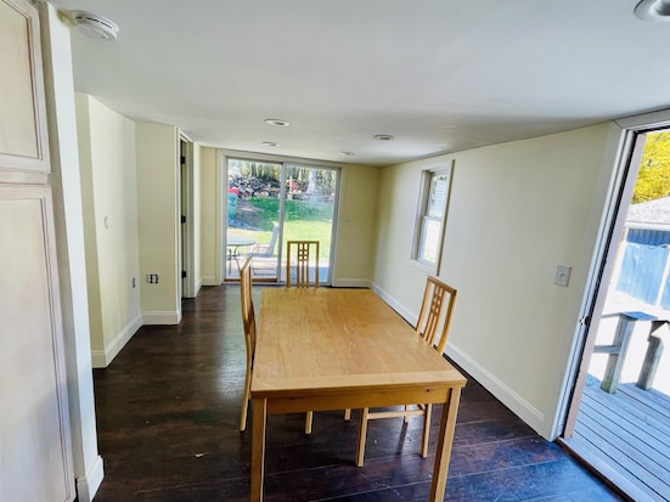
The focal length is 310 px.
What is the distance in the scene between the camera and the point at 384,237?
512 cm

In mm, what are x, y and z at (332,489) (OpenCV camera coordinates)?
(-11, 1273, 1614)

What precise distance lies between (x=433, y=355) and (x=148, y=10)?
1.85 metres

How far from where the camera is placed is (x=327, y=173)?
525 cm

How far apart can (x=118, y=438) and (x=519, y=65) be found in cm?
283

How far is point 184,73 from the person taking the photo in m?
1.63

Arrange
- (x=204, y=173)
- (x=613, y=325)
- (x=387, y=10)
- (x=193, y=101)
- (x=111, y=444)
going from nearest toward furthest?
1. (x=387, y=10)
2. (x=111, y=444)
3. (x=193, y=101)
4. (x=613, y=325)
5. (x=204, y=173)

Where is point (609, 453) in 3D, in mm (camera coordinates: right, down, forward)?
(1847, 1365, 2010)

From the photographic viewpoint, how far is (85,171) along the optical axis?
231 centimetres

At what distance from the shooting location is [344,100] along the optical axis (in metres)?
1.84

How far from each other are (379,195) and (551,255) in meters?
3.46

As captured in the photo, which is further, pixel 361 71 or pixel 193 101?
pixel 193 101

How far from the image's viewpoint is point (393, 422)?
2180mm

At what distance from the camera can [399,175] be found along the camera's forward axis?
4.71m

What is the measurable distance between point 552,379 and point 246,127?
318 cm

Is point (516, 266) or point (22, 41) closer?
point (22, 41)

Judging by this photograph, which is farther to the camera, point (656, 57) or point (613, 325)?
point (613, 325)

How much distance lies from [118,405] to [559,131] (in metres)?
3.62

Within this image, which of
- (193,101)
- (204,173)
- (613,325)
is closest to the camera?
(193,101)

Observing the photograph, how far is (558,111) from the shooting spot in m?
1.73

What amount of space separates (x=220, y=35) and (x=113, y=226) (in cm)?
221

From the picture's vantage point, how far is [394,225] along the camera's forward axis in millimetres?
4784

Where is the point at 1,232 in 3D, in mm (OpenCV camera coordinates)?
(-1070, -57, 1012)
